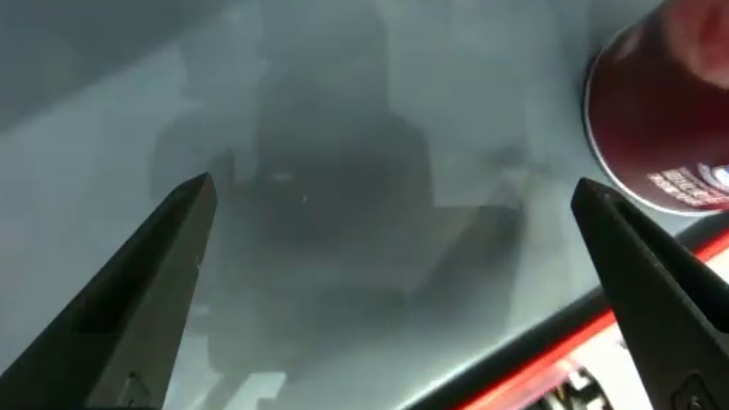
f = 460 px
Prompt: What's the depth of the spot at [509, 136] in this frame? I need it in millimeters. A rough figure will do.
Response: 157 millimetres

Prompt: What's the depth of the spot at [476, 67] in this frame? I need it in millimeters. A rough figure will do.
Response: 160 millimetres

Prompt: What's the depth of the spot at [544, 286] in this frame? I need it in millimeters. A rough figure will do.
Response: 151 millimetres

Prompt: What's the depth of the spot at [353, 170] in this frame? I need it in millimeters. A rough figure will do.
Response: 155 millimetres

